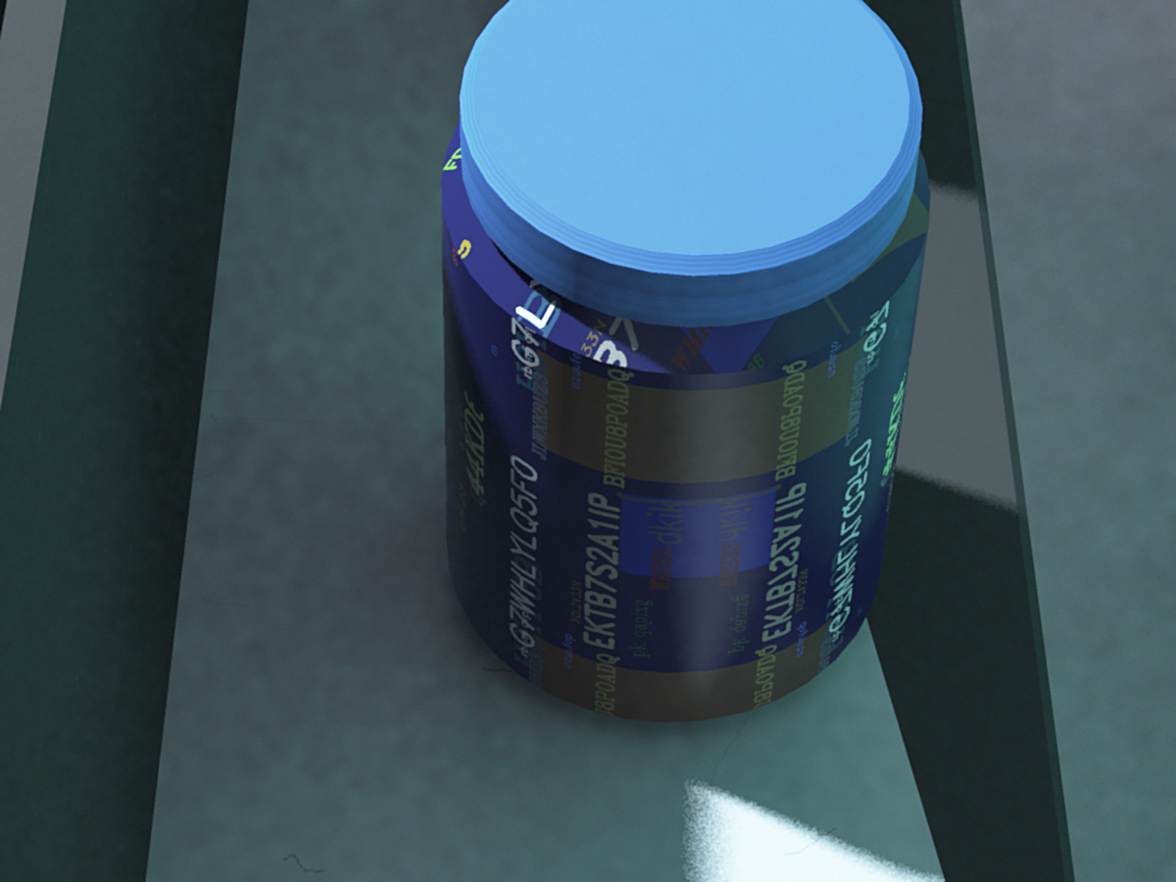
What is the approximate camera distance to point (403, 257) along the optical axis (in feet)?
2.16

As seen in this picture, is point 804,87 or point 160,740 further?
point 160,740

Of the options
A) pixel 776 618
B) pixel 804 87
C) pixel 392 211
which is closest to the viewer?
pixel 804 87

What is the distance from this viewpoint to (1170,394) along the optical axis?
1.66 m

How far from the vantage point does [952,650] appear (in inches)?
23.96

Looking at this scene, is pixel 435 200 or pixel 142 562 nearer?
pixel 142 562

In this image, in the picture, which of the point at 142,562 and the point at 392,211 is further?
the point at 392,211

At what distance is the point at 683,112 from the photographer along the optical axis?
52.6cm

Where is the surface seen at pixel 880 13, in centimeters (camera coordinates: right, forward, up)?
(5.6, 70.2, 8.2)

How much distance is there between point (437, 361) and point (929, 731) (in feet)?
0.37

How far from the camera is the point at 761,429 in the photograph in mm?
534

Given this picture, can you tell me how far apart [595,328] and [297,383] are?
0.13 meters

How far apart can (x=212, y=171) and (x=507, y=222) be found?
134mm

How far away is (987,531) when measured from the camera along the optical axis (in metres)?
0.62

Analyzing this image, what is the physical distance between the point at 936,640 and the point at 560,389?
10.7cm

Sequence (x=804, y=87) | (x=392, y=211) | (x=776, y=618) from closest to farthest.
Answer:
1. (x=804, y=87)
2. (x=776, y=618)
3. (x=392, y=211)

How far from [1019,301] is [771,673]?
112.7 cm

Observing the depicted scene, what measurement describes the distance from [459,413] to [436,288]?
0.09 meters

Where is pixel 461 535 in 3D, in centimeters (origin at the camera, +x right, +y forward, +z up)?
(-2.0, 58.8, -1.5)

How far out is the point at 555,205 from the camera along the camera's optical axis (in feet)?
1.69

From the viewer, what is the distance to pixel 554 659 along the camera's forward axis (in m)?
0.58

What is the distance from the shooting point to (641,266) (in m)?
0.51

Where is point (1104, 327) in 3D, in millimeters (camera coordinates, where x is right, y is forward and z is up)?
(237, 1686, 52)
